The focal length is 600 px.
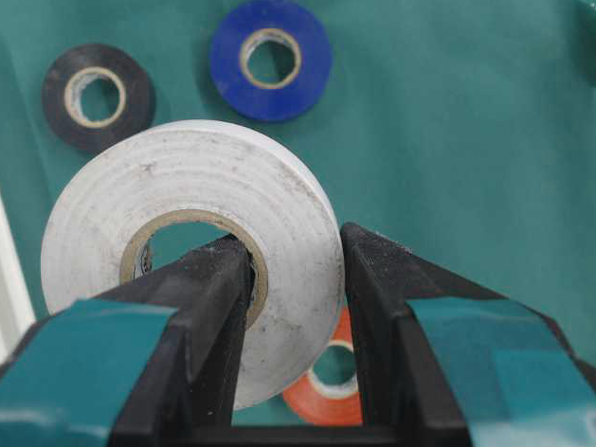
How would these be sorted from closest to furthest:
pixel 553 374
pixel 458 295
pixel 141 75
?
1. pixel 553 374
2. pixel 458 295
3. pixel 141 75

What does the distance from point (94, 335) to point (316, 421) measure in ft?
0.987

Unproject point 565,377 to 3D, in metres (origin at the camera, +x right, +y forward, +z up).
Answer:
(0.040, 0.090, -0.023)

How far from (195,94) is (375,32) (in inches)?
4.85

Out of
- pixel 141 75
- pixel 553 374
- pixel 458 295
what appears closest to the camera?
pixel 553 374

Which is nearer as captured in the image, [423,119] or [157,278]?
[157,278]

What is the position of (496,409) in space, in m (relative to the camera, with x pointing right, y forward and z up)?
(0.027, 0.082, -0.025)

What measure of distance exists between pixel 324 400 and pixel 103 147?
210mm

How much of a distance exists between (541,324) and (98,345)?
0.240ft

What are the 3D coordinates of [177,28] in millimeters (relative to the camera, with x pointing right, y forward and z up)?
(-78, 390, 126)

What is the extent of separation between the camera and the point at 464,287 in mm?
124

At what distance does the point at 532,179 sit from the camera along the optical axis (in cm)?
39.2

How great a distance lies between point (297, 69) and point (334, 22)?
4.5 cm

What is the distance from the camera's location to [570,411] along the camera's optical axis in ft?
0.288

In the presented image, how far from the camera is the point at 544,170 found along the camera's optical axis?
392mm

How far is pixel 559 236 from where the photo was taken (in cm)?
39.3

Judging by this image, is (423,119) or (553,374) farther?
(423,119)

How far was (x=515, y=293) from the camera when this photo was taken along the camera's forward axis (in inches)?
4.34

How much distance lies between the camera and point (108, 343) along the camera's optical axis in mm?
100

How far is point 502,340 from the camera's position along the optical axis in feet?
0.331

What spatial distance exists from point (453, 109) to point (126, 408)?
1.137ft

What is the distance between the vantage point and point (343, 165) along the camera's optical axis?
0.393m

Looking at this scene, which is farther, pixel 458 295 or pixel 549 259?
pixel 549 259
